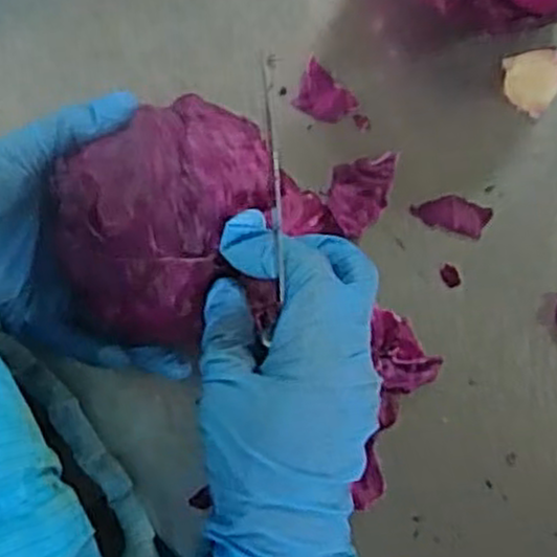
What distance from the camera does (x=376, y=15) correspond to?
1.579 feet

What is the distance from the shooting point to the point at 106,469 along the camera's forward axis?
1.333 feet

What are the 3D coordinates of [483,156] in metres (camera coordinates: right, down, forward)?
(0.118, -0.071, 0.465)

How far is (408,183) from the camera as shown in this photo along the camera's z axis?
1.519 feet

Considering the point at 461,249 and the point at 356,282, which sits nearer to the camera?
the point at 356,282

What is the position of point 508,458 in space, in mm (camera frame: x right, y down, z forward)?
(124, 97, 440)

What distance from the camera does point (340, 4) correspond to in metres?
0.48

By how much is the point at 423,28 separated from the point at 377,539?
11.58 inches

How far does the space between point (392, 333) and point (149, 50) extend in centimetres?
21.7

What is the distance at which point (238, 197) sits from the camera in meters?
0.35

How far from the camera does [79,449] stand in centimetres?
40.2

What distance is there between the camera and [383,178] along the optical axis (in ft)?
1.51

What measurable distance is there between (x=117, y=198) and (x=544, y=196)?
0.26 m

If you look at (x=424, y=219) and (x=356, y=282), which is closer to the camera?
(x=356, y=282)

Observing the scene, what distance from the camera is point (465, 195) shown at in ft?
1.52

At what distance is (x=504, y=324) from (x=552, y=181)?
0.09 metres

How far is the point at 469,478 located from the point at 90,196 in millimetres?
252

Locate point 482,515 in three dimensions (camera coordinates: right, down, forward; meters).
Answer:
(0.109, 0.127, 0.436)

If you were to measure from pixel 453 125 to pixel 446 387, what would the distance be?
152mm

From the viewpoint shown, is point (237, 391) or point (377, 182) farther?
point (377, 182)

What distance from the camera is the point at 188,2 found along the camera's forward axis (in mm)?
477

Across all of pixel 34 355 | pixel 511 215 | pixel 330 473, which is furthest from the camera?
pixel 511 215

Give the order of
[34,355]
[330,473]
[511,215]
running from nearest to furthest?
1. [330,473]
2. [34,355]
3. [511,215]
